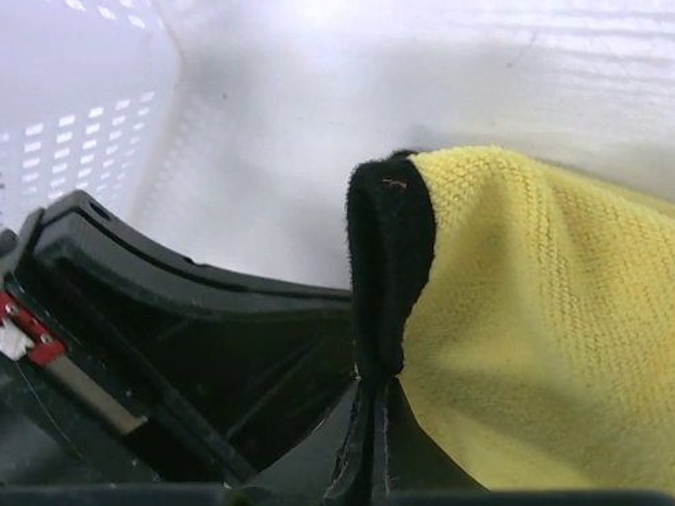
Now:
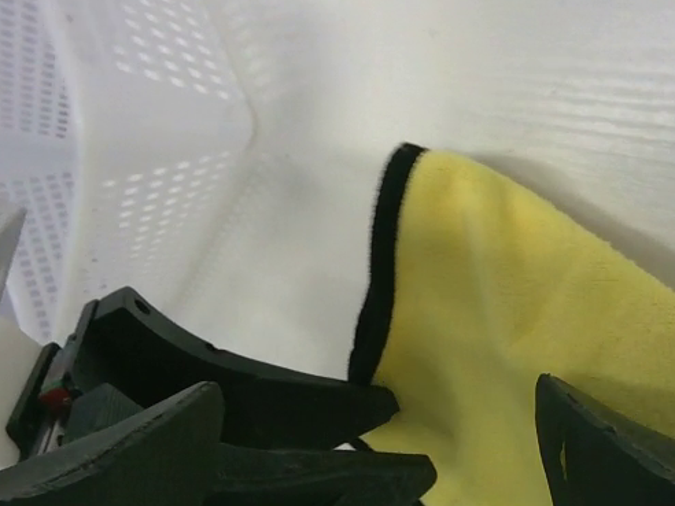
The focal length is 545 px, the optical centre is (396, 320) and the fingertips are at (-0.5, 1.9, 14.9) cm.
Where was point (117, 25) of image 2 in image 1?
out of view
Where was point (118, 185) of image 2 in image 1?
[15, 139]
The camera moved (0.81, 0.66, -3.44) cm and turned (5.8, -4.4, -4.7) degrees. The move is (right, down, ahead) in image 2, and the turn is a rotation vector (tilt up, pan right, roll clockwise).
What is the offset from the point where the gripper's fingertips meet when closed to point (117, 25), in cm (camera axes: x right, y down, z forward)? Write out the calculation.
In image 1: out of view, so can't triangulate
Depth ≈ 25.6 cm
Right of the camera ≈ -13.3 cm
Down from the camera ≈ -14.1 cm
From the fingertips = (right, down, depth) − fingertips = (-13.3, -14.1, 25.6) − (-0.5, 1.9, 14.9) = (-12.8, -16.0, 10.7) cm
Between the fingers? no
